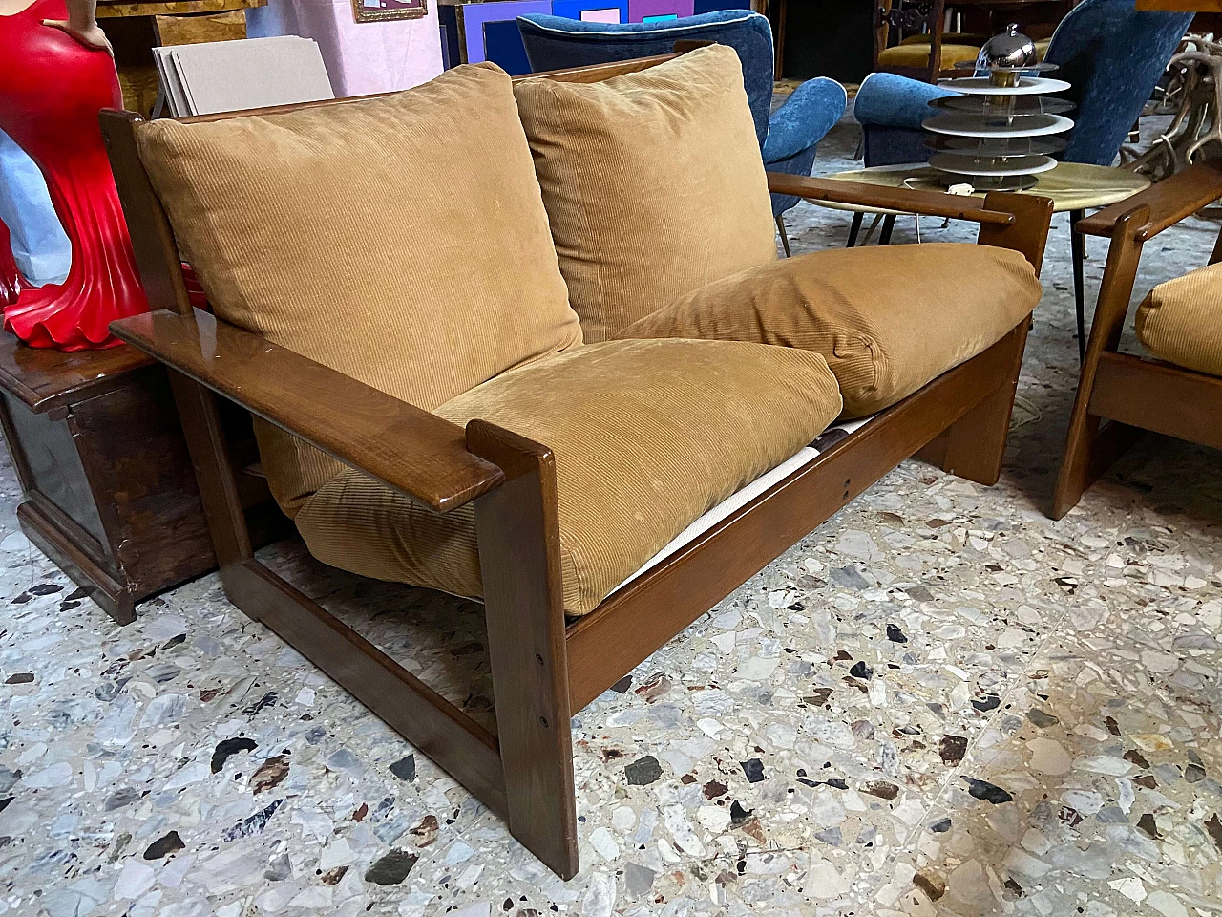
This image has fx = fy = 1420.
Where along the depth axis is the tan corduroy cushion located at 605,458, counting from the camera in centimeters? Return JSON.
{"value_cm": 200}
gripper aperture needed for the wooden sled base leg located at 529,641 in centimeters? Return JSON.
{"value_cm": 10}
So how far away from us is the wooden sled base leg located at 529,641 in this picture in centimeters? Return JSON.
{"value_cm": 185}
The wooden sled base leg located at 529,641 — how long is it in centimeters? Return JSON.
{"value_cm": 58}
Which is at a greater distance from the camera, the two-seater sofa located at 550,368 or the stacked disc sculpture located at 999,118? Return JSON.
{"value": "stacked disc sculpture"}
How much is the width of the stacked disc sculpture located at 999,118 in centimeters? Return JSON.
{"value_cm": 38}
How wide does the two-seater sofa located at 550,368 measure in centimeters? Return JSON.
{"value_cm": 140}
